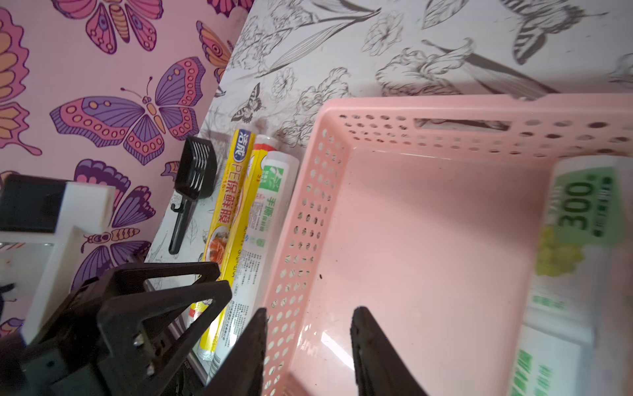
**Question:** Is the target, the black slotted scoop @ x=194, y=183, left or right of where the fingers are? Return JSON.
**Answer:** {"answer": "left"}

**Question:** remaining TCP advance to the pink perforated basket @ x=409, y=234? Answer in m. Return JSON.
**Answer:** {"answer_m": 0.135}

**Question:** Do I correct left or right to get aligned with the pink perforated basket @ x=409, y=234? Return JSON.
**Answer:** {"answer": "right"}

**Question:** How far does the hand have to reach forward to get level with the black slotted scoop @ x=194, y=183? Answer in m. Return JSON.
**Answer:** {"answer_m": 0.335}

